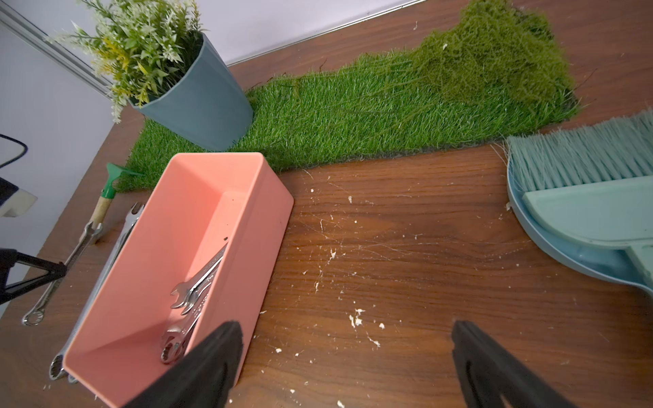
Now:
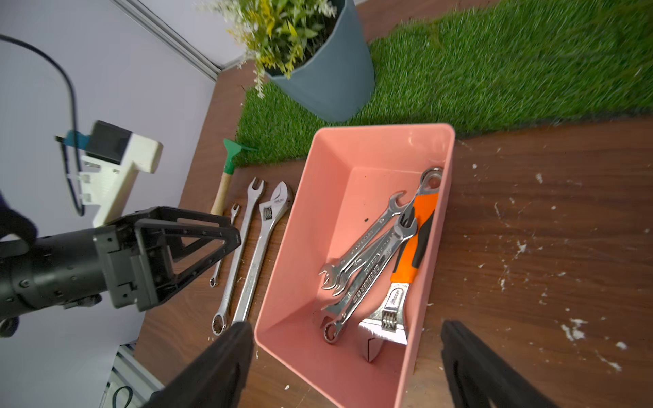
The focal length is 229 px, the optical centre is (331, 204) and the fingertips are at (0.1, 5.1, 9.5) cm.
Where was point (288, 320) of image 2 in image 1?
[120, 344]
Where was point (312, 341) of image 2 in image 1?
[150, 364]
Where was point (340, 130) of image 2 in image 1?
[193, 155]
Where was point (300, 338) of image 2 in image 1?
[135, 362]
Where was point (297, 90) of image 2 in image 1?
[162, 120]
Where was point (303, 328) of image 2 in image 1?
[144, 352]
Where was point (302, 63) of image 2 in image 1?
[158, 96]
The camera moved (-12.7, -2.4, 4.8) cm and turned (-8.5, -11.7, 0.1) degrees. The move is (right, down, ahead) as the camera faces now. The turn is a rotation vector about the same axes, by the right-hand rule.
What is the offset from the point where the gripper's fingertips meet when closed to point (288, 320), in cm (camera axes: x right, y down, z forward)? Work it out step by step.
Same point in image 1: (120, 344)
Lens distortion: small
With the camera's turn undone = (120, 344) rotated by (8.5, 11.7, -0.1) degrees = (204, 286)
Shift in x = 204 - 288 = -84 px
Pixels from centre = 204 - 331 = -127 px
Depth = (focal length * move right - pixels from centre * move ahead) / shift = (229 * (-12.7) - (-127) * 4.8) / (-84) = (-2908.3 - (-609.6)) / (-84) = -2298.7 / (-84) = 27.4 cm
Right of the camera: about -5.2 cm
Down from the camera: about 13.0 cm
From the fingertips = (right, down, depth) - fingertips = (-5.2, 13.0, 27.4) - (0.1, 5.1, 9.5) = (-5.3, 7.9, 17.9) cm
Between the fingers? no
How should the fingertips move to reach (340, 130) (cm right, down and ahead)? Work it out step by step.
Same point in image 1: (193, 155)
Lens distortion: small
With the camera's turn undone = (193, 155) rotated by (8.5, 11.7, -0.1) degrees = (246, 125)
Shift in x = 246 - 340 = -94 px
Pixels from centre = 246 - 331 = -85 px
Depth = (focal length * move right - pixels from centre * move ahead) / shift = (229 * (-12.7) - (-85) * 4.8) / (-94) = (-2908.3 - (-408)) / (-94) = -2500.3 / (-94) = 26.6 cm
Right of the camera: about 1.0 cm
Down from the camera: about -8.1 cm
From the fingertips = (right, down, depth) - fingertips = (1.0, -8.1, 26.6) - (0.1, 5.1, 9.5) = (0.9, -13.2, 17.1) cm
Between the fingers? no
